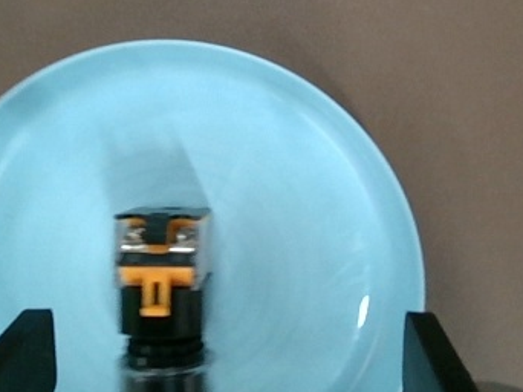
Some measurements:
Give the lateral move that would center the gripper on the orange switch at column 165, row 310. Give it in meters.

0.023 m to the left, approximately.

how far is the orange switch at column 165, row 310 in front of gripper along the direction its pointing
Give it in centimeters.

Close to 3.4 cm.

